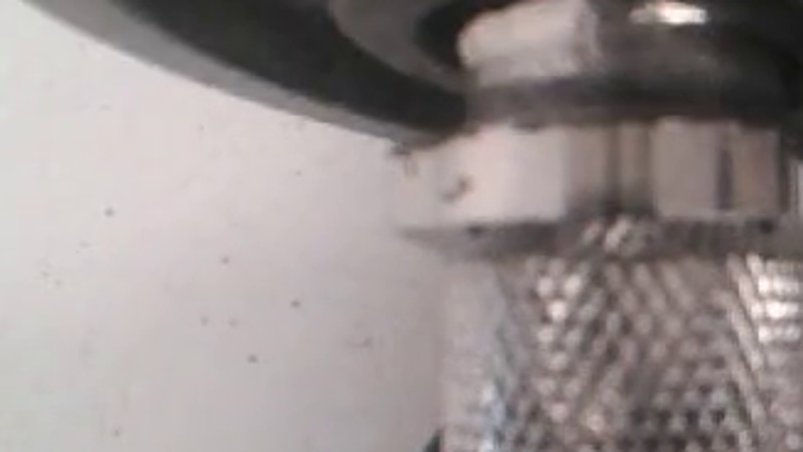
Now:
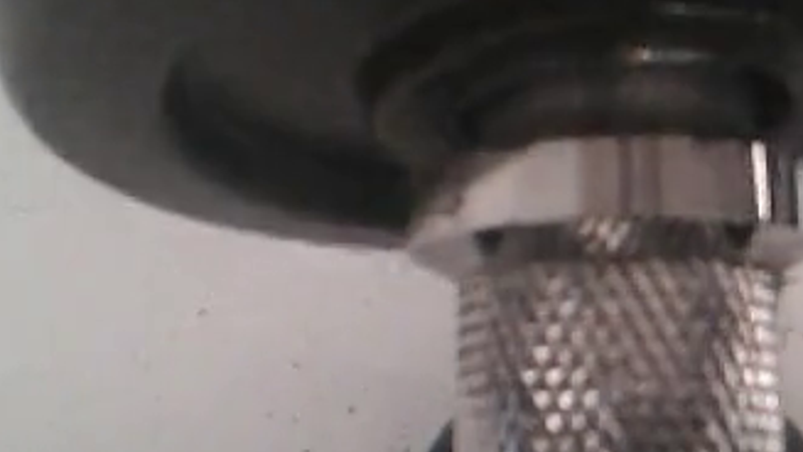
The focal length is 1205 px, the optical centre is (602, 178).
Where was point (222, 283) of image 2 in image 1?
[93, 100]
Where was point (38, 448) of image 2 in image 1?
out of view
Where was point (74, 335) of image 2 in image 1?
out of view
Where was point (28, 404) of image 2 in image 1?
out of view
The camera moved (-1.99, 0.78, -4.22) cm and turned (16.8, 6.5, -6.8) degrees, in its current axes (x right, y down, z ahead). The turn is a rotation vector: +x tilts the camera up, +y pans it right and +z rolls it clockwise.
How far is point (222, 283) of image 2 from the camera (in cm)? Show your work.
Match in image 1: (93, 100)
Lens distortion: small
Corrected for the turn = (93, 100) rotated by (-16.8, -6.5, 6.8) degrees = (-96, 390)
Parallax in x = -96 − 222 = -318 px
Pixels from centre = -96 − 602 = -698 px
Depth = (focal length × move right − pixels from centre × move ahead) / parallax = (1205 × (-1.99) − (-698) × (-4.22)) / (-318) = (-2397.95 − 2945.56) / (-318) = -5343.51 / (-318) = 16.8 cm
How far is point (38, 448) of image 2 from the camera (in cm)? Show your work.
Match in image 1: out of view, so can't triangulate
Depth by eye ≈ 16.0 cm
